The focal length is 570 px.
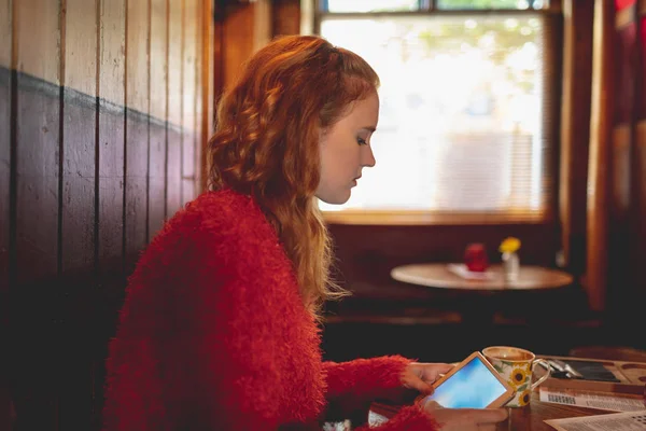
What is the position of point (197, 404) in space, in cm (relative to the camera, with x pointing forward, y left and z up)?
(93, 20, -31)

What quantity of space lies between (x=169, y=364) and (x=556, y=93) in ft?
14.0

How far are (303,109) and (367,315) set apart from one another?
10.6 ft

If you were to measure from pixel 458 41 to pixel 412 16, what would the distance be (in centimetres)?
41

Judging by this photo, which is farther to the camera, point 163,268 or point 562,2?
point 562,2

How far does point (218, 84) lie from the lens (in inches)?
166

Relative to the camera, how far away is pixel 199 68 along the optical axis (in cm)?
221

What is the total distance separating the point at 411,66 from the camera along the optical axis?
4543 millimetres

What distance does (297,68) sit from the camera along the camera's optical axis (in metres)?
1.11

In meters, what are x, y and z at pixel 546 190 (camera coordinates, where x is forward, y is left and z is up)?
(4.50, -1.77, 0.20)

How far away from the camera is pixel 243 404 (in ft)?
2.81

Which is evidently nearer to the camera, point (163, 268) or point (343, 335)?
point (163, 268)

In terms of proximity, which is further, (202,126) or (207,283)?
(202,126)

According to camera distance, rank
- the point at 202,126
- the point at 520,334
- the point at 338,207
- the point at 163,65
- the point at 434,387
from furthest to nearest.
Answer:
the point at 338,207
the point at 520,334
the point at 202,126
the point at 163,65
the point at 434,387

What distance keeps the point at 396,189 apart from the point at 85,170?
3.53 meters

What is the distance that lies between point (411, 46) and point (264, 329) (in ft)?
13.3

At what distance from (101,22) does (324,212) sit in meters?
3.36

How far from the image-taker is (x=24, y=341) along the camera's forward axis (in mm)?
1009

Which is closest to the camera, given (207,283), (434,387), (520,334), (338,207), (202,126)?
(207,283)

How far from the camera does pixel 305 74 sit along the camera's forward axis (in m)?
1.11

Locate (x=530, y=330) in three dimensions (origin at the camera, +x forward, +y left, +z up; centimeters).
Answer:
(384, -140, -78)

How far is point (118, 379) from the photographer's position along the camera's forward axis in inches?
38.6

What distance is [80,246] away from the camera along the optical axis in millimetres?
1236
